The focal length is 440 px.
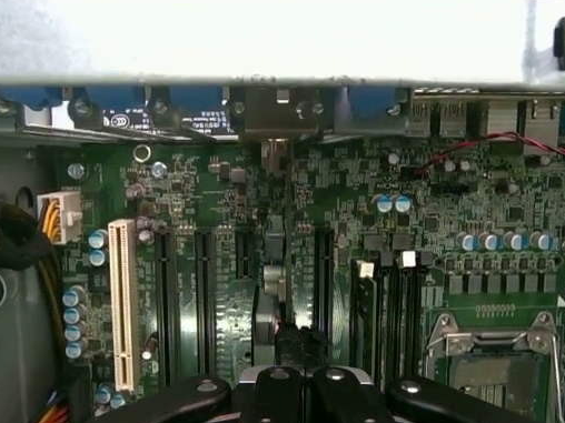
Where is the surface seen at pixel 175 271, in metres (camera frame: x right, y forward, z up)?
(-0.056, 0.227, -0.031)

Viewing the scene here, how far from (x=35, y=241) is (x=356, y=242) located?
151 millimetres

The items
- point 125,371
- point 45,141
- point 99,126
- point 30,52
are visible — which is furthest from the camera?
point 125,371

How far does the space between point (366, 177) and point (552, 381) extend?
0.517 ft

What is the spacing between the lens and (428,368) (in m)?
0.24

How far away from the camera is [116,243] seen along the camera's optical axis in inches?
8.38

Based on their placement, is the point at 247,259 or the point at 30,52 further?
the point at 247,259

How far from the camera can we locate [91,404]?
0.740ft

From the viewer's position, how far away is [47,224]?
0.628 feet

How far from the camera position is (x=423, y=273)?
0.748 ft

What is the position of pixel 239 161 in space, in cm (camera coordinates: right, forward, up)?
(-2.2, 22.3, 2.6)

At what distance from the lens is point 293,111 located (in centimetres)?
11.3

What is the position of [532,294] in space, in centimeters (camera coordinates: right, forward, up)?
(13.7, 24.1, -4.6)

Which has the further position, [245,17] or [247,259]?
[247,259]

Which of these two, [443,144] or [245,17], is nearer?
[245,17]

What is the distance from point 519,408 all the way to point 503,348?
1.47 inches

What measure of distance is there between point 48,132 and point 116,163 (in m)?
0.08

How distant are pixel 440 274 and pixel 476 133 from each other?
7.6 cm

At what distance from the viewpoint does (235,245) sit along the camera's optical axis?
0.23 metres

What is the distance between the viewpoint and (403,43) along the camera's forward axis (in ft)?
0.24

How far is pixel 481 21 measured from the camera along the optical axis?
0.07 metres

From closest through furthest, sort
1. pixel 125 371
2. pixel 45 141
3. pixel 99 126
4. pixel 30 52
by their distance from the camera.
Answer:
pixel 30 52
pixel 99 126
pixel 45 141
pixel 125 371

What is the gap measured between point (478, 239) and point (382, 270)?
2.31 inches
